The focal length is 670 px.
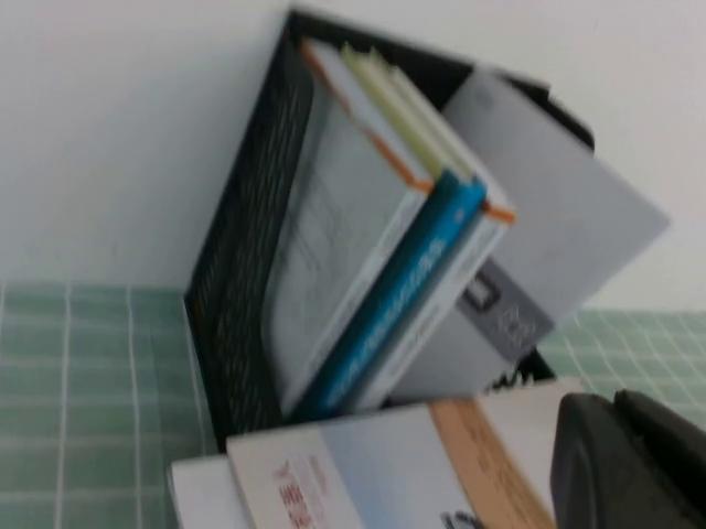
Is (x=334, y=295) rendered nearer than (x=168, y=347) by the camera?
Yes

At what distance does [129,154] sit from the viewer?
499 millimetres

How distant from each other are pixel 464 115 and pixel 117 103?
0.844 ft

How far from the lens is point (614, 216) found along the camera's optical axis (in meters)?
0.437

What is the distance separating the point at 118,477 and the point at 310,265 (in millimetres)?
196

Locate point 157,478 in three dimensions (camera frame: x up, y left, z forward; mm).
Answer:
(-142, 135, 462)

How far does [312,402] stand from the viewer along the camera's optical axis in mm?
435

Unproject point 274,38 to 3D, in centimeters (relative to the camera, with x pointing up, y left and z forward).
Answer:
(16.3, 5.7, 47.0)

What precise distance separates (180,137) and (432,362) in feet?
0.837

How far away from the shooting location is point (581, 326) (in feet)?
2.650

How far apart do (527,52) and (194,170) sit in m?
0.285

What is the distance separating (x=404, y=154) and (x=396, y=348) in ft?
0.378

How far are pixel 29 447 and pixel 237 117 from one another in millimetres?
272

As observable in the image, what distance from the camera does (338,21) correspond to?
46.9 cm

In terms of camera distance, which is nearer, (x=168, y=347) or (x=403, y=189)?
(x=403, y=189)

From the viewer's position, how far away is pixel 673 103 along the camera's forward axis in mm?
643

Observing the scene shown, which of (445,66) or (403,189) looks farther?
(445,66)

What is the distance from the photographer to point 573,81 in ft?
1.923

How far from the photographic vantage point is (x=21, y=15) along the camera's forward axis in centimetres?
41.5

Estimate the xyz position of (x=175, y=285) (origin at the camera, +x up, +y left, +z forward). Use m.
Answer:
(-0.013, 0.161, 0.603)

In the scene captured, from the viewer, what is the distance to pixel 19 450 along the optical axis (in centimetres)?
44.3
